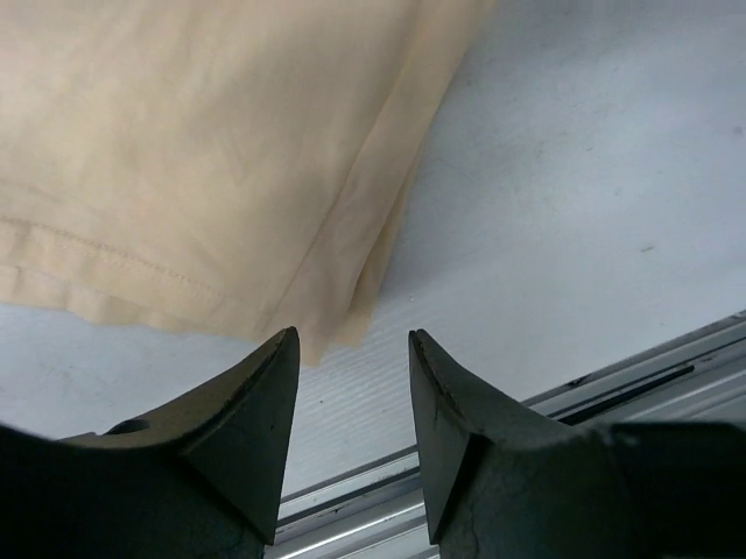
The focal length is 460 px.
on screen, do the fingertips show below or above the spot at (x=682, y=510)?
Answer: Above.
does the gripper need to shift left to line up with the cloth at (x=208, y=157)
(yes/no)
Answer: Yes.
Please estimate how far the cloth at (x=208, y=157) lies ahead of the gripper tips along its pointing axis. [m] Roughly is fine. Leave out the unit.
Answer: 0.06
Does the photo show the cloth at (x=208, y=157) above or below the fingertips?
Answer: Above.
